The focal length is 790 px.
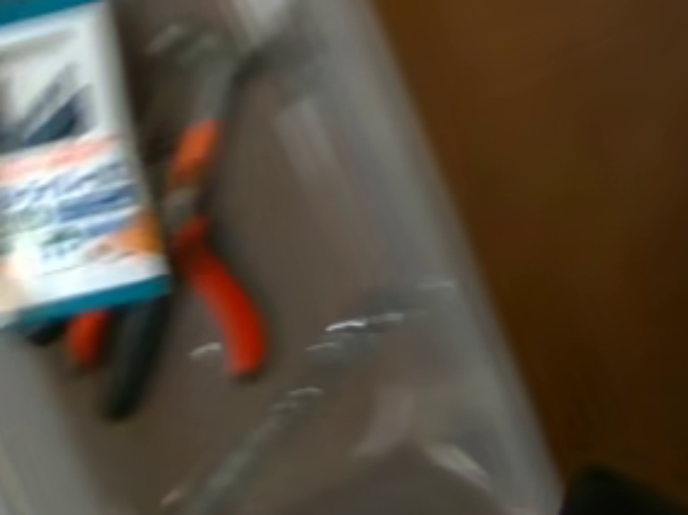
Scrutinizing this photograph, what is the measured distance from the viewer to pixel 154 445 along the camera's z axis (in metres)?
0.37

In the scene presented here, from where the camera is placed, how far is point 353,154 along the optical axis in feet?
1.25

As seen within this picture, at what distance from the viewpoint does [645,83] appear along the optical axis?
40.9cm

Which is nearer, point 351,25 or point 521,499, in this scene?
point 521,499

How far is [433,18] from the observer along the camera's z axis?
1.258 ft

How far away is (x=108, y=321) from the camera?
349 mm

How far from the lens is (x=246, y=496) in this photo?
38.2 cm

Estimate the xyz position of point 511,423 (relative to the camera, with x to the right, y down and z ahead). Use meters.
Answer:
(0.058, 0.060, 0.303)

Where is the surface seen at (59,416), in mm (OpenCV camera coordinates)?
(-134, 76, 357)

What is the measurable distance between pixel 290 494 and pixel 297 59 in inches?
8.18

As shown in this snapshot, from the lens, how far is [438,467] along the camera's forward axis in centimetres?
40.2

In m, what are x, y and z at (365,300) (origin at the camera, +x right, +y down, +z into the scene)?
(0.008, 0.020, 0.388)

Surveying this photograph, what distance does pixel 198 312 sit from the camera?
36.9cm

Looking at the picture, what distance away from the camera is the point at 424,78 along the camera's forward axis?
1.264ft

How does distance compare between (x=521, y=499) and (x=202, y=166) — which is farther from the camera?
(x=202, y=166)

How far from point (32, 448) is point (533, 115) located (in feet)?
0.94

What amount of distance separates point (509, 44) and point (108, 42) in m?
0.19

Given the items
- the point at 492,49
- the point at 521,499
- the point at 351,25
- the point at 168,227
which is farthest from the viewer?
the point at 492,49

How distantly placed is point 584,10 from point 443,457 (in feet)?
0.73

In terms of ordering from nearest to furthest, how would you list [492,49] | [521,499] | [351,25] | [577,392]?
1. [521,499]
2. [351,25]
3. [492,49]
4. [577,392]

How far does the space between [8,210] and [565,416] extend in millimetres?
283

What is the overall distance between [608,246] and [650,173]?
0.04 metres

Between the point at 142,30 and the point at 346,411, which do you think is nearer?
the point at 142,30
